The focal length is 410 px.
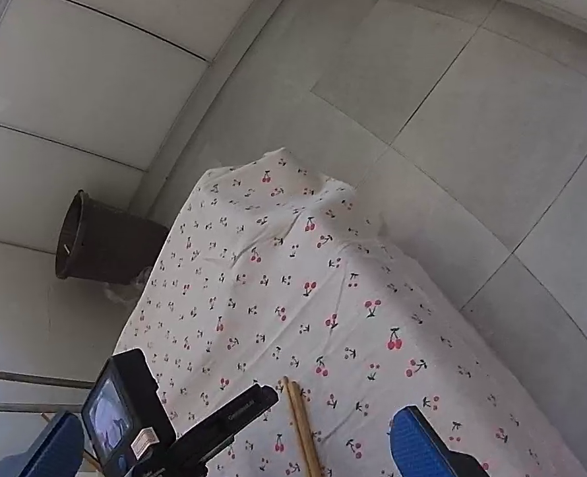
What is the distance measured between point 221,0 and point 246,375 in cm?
104.8

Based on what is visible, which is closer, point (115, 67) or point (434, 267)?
point (434, 267)

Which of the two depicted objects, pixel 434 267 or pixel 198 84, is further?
pixel 198 84

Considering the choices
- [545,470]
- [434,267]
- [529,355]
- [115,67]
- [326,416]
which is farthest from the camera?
[115,67]

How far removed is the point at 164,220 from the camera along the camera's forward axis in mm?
1248

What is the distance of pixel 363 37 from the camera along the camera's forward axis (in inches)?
32.55

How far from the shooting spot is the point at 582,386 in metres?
0.376

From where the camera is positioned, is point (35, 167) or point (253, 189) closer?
point (253, 189)

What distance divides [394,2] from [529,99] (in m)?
0.419

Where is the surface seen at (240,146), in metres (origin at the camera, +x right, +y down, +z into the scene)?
(-0.134, -0.246, 1.051)

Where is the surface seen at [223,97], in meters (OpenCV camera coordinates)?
(-0.204, -0.441, 1.200)

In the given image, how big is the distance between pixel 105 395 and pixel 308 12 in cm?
107.0

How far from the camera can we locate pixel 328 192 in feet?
1.526

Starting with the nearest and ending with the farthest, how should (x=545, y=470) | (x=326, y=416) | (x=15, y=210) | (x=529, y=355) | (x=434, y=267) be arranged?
(x=545, y=470), (x=326, y=416), (x=529, y=355), (x=434, y=267), (x=15, y=210)

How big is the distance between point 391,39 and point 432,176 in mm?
345

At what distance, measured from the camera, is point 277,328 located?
39.5 centimetres

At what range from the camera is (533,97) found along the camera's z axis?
51.8 centimetres

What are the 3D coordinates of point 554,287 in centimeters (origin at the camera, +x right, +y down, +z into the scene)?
(33.7, 4.7, 44.2)

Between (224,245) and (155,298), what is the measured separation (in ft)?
0.589

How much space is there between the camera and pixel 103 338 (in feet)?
3.574

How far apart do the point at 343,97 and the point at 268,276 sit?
53.6 centimetres

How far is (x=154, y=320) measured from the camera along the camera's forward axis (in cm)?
57.3

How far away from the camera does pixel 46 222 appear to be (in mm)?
1159
